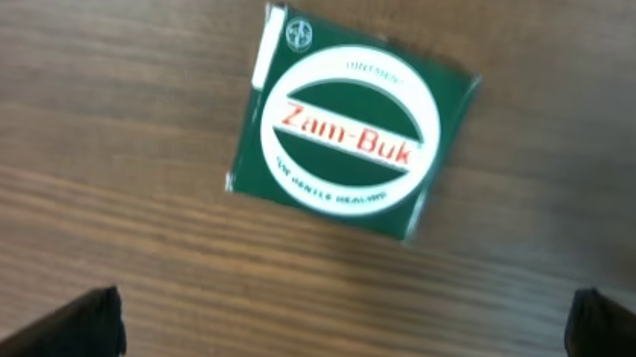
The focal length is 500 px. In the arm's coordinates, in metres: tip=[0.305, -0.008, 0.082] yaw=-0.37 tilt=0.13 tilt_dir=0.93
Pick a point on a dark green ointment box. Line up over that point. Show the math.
Dark green ointment box: at (358, 105)
Spot straight below the gripper: (338, 172)
Gap right in the picture ≈ 0.006 m
Gap up in the picture ≈ 0.023 m
Picture right, in the arm's axes = (cos(yaw), sin(yaw)) = (cos(-0.37), sin(-0.37)) = (0.932, -0.362)
Picture up, in the arm's axes = (-sin(yaw), cos(yaw)) = (0.362, 0.932)
Move = gap right × picture right + gap up × picture up = 0.006 × (0.932, -0.362) + 0.023 × (0.362, 0.932) = (0.014, 0.019) m
New position = tip + move = (0.305, -0.008) + (0.014, 0.019) = (0.319, 0.011) m
Length of the move = √(0.014² + 0.019²) = 0.024 m
Lined up before moving (within 0.02 m)? 0.024 ≥ 0.02, so no
